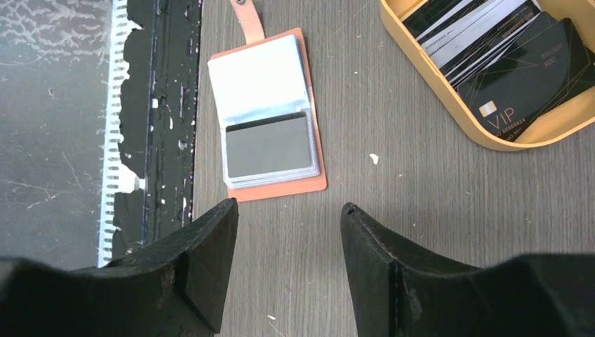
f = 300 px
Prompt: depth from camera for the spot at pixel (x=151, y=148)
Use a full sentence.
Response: The spot at pixel (x=151, y=148) is at a depth of 349 mm.

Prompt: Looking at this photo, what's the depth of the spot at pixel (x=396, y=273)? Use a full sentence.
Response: Relative to the camera, the spot at pixel (x=396, y=273) sits at a depth of 70 mm.

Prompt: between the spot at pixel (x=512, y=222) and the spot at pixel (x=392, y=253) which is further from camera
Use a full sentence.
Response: Measured from the camera, the farther of the spot at pixel (x=512, y=222) and the spot at pixel (x=392, y=253) is the spot at pixel (x=512, y=222).

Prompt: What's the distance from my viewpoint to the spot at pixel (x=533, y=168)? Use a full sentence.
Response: Measured from the camera, the spot at pixel (x=533, y=168) is 241 mm away.

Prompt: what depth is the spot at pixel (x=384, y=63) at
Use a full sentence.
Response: The camera is separated from the spot at pixel (x=384, y=63) by 278 mm.

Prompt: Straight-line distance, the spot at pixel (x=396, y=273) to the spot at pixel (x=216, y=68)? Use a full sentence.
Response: The estimated distance from the spot at pixel (x=216, y=68) to the spot at pixel (x=396, y=273) is 286 mm.

